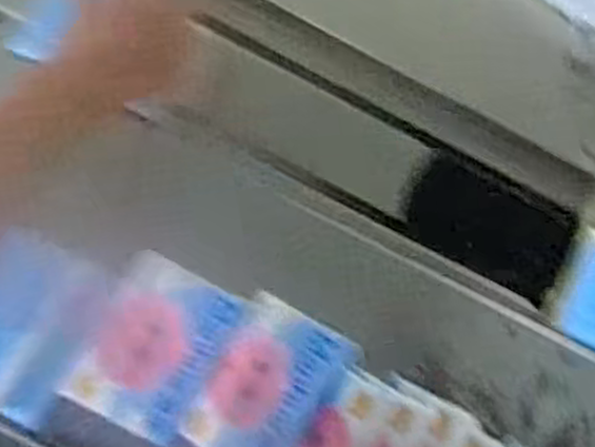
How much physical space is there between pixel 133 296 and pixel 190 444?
0.113m

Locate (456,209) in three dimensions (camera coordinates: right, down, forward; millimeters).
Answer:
(139, -12, 708)

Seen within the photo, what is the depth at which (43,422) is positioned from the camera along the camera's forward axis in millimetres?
630

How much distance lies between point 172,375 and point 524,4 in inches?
16.06

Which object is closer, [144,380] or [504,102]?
[144,380]

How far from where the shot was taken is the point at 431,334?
645 mm

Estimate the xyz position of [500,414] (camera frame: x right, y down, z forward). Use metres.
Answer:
(0.159, 0.151, 0.629)

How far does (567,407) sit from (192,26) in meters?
0.432

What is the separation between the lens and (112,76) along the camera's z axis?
0.695 m

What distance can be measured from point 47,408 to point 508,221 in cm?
37.9

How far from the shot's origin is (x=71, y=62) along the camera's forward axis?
699 millimetres

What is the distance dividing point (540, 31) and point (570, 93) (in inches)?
2.39

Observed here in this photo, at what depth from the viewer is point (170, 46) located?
70.0 cm

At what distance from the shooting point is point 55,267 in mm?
630

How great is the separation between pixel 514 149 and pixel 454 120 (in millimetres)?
57

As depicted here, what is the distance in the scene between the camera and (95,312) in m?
0.631

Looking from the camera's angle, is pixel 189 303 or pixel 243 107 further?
pixel 243 107

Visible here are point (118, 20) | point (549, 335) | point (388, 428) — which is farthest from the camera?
point (118, 20)

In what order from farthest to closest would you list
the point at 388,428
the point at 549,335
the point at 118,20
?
1. the point at 118,20
2. the point at 549,335
3. the point at 388,428

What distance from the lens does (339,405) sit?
22.56 inches

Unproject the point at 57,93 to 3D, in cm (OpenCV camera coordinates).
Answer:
(-17.9, -10.1, 69.1)

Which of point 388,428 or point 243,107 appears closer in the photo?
point 388,428

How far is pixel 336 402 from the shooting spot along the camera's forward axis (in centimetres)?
57.4
